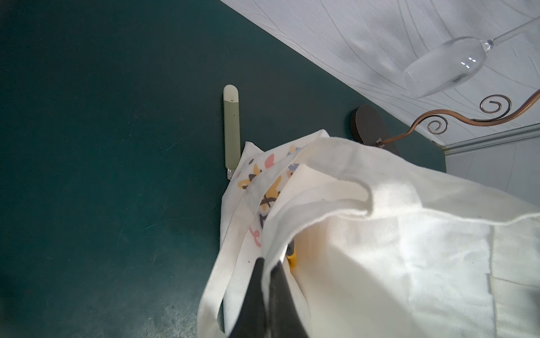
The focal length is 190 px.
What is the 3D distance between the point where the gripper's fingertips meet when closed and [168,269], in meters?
0.23

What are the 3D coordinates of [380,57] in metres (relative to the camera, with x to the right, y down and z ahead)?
(0.269, -0.239, 0.451)

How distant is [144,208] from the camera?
264 mm

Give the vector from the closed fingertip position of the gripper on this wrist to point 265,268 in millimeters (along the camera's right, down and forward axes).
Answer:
(-1, -8, -13)

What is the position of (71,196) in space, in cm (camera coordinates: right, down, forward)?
(-24.5, 3.8, 23.4)

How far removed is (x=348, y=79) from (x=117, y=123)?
0.52 meters

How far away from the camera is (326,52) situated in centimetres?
46.0

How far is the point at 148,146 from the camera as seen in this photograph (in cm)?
28.1

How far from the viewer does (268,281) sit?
77 mm

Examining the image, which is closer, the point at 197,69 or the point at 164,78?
the point at 164,78

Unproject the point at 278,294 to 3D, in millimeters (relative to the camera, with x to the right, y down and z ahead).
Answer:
(4, 46, 70)

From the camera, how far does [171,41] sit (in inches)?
12.86

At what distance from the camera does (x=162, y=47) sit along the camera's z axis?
12.52 inches

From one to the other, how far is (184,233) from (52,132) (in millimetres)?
205

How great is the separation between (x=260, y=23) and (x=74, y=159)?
16.11 inches

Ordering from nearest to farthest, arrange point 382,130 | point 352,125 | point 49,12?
1. point 49,12
2. point 352,125
3. point 382,130

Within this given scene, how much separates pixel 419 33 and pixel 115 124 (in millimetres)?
588

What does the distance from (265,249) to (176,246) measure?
0.811 ft

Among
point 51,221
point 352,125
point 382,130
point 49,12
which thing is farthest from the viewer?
point 382,130

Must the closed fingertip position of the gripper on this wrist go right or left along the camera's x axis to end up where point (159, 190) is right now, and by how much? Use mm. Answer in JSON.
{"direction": "left", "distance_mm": 160}

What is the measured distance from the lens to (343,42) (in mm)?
431

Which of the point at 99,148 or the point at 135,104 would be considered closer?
the point at 99,148

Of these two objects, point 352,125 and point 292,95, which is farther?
point 352,125

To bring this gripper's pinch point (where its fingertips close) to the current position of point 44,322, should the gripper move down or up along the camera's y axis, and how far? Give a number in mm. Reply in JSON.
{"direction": "down", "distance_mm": 112}

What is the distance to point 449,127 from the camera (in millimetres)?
631

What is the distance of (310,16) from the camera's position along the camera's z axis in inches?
15.51

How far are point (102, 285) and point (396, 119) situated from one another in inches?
29.94
